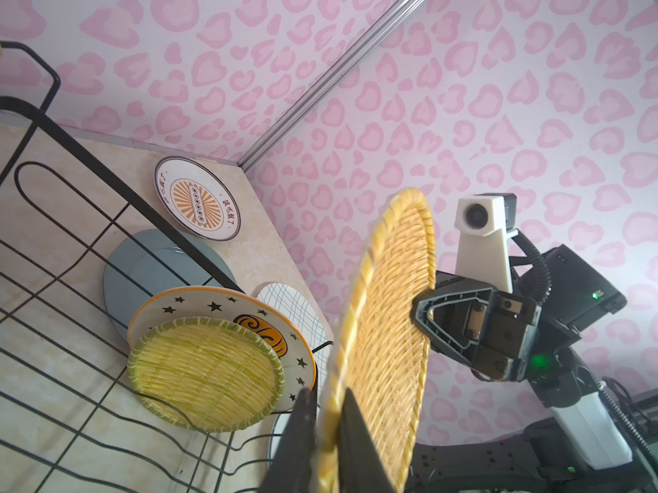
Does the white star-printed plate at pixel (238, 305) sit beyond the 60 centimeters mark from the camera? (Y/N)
N.
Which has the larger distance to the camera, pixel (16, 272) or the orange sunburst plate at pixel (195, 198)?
The orange sunburst plate at pixel (195, 198).
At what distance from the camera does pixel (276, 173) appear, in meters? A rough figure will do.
0.86 meters.
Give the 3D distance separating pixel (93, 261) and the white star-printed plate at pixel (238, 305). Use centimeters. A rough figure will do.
24 centimeters.
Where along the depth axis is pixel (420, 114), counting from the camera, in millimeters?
711 millimeters.
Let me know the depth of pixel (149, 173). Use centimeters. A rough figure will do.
53 centimeters.
